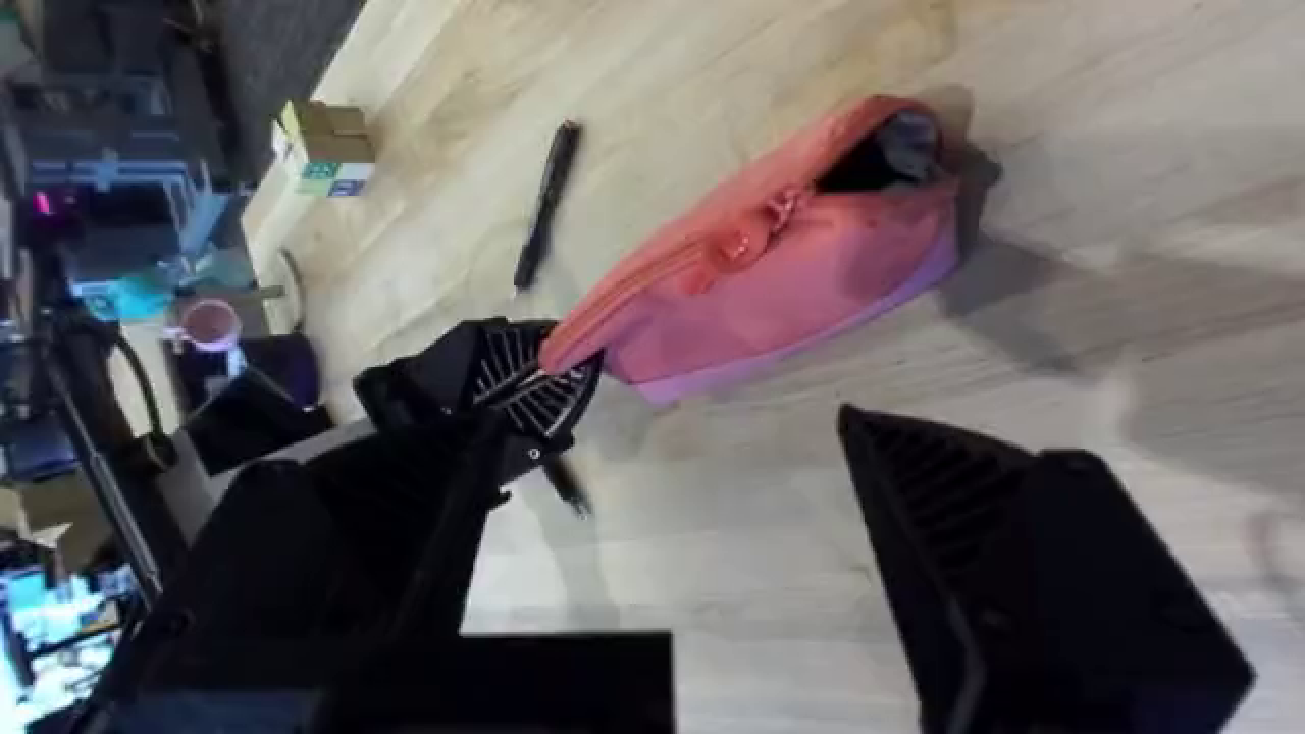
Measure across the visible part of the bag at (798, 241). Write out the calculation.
Physical size ≈ 21.3 cm
Endpoints: (542, 370), (945, 168)
Size in the image = √((945 − 542)² + (370 − 168)²) = 451 px
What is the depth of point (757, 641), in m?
0.444
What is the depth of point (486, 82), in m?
0.545
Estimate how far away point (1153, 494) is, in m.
0.280
